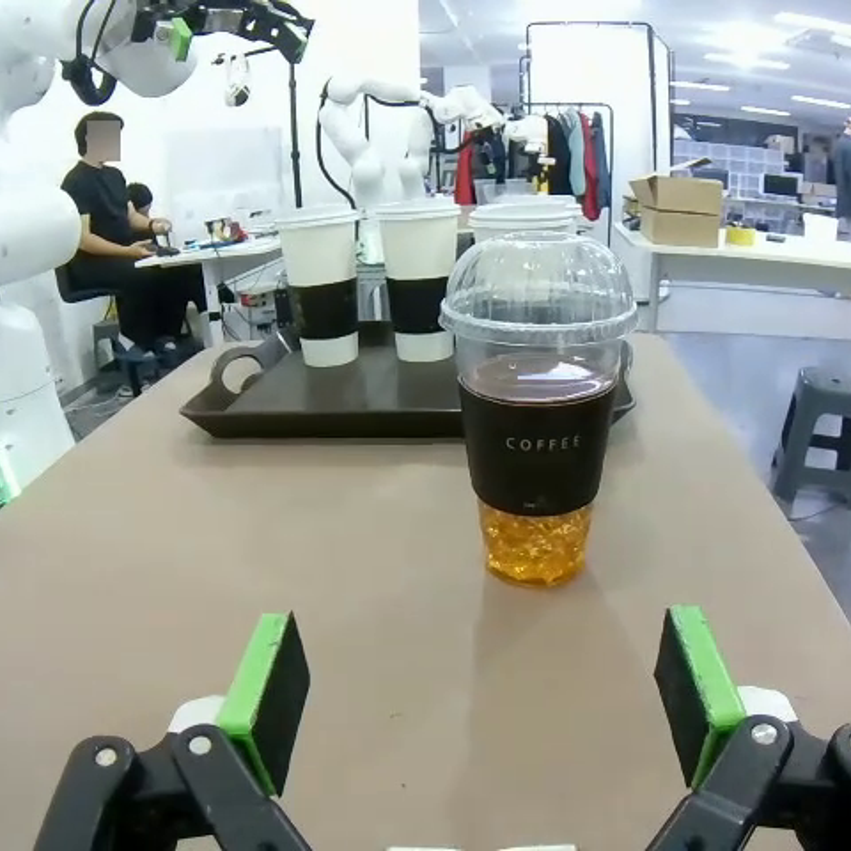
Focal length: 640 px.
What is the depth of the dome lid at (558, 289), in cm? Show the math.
Real size: about 8.2 cm
Opposite edges: (449, 289), (632, 289)
Apparent size = 632 - 449 = 183 px
Distance = focal length * real size / apparent size = 640 * 8.2 / 183 = 28.7 cm
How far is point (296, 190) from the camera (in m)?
2.39
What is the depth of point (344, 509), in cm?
41.7
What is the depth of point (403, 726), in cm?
25.2
